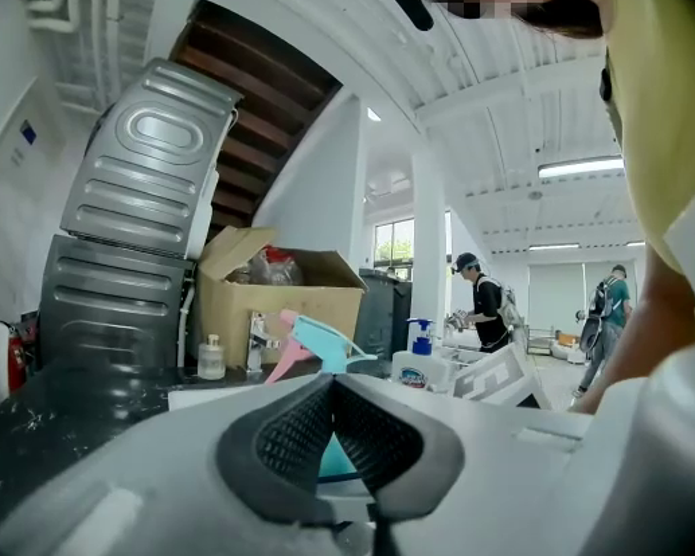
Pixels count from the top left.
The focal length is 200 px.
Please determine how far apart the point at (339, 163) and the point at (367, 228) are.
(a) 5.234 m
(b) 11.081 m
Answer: a
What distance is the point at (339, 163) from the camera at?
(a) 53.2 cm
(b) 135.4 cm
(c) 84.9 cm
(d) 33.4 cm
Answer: b
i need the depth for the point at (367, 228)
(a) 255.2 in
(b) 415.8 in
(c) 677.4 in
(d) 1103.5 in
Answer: a
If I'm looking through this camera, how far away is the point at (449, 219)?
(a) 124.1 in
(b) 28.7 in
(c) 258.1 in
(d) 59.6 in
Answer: c
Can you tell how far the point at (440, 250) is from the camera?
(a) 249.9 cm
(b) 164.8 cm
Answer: b
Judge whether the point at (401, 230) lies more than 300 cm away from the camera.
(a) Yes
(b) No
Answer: a
